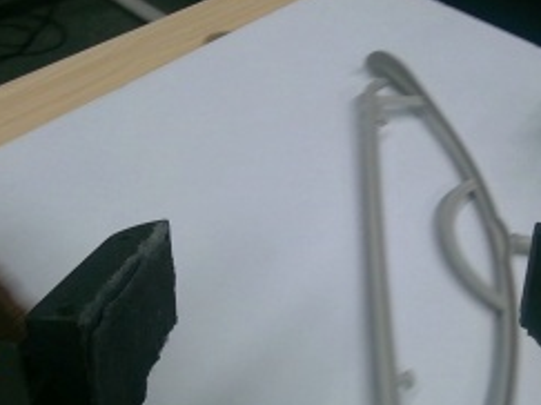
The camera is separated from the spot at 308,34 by 53.4 centimeters.
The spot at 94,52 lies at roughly 51.8 centimeters from the camera.
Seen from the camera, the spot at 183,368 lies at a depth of 27.9 centimeters.
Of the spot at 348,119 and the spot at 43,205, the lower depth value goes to the spot at 43,205.
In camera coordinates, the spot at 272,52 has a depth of 50.4 centimeters.
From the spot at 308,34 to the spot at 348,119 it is 14.5 centimeters.
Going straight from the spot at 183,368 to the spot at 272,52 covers 34.1 centimeters.
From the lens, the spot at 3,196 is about 35.5 centimeters away.
